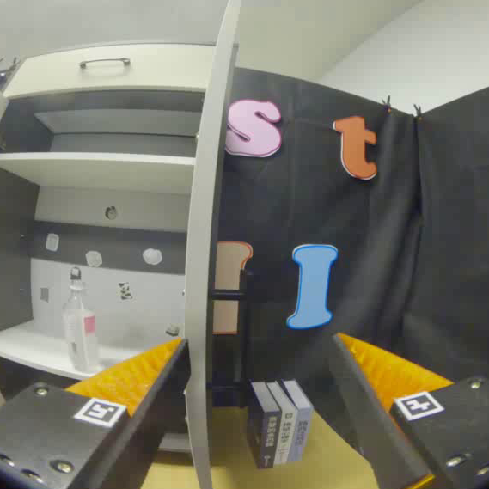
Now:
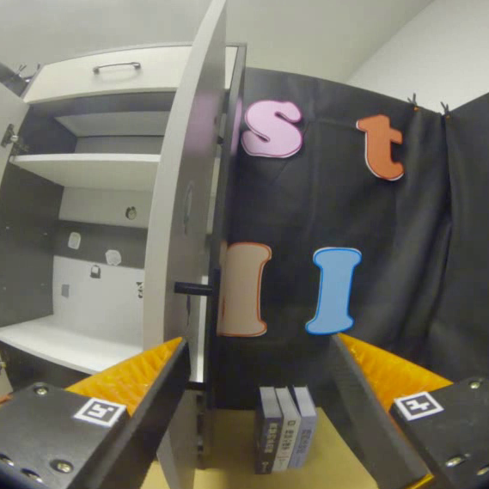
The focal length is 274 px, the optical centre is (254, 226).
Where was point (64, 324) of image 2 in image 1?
[45, 329]
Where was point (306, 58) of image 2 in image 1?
[279, 57]
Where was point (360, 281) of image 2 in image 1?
[337, 277]
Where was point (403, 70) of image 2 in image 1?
[376, 74]
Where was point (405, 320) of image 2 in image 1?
[380, 314]
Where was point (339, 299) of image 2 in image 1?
[318, 294]
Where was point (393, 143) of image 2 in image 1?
[367, 143]
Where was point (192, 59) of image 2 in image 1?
[215, 64]
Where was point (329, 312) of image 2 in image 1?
[309, 307]
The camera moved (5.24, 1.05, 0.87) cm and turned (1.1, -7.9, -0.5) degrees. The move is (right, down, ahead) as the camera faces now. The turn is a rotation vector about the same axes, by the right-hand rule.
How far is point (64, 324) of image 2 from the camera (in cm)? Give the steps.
Match in image 1: (45, 329)
Lens distortion: too large to triangulate
Depth ≈ 60.8 cm
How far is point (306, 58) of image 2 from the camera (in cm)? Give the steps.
Match in image 1: (279, 57)
Lens distortion: too large to triangulate
Depth ≈ 181.2 cm
